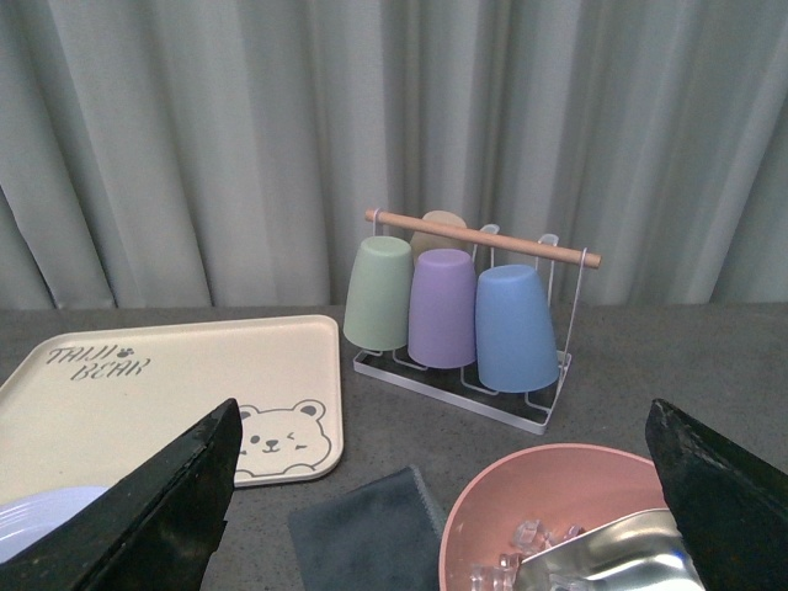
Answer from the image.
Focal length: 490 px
How far must the end effector move forward until its tips are level with the pink bowl at (562, 485)?
About 164 millimetres
Tell me the sideways distance I'd have to cover to line up with the pink bowl at (562, 485).
Right 113 millimetres
As seen by the hand camera, should the hand move up or down to line up on the pink bowl at (562, 485)?
Down
